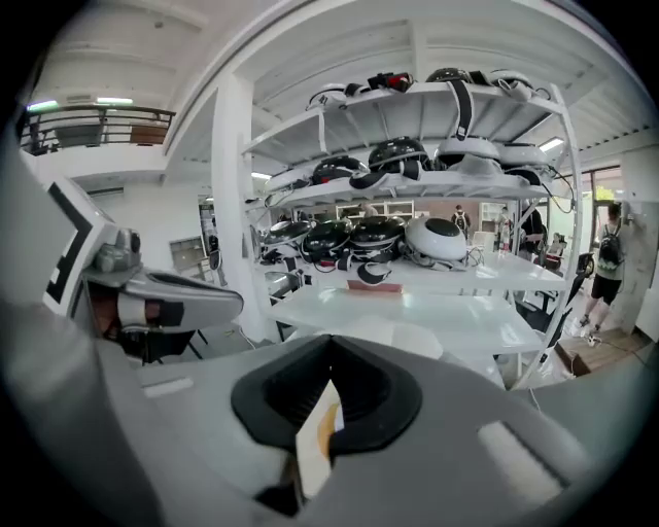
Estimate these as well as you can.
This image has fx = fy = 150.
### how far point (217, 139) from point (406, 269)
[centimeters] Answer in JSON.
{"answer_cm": 152.0}

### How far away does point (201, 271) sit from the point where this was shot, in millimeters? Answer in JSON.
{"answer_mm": 3402}

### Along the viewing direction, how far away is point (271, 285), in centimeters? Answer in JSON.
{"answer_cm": 142.4}

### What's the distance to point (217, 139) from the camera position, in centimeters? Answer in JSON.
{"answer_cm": 82.2}

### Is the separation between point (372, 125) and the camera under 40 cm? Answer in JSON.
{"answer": false}

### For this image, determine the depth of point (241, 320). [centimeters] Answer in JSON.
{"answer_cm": 122.7}

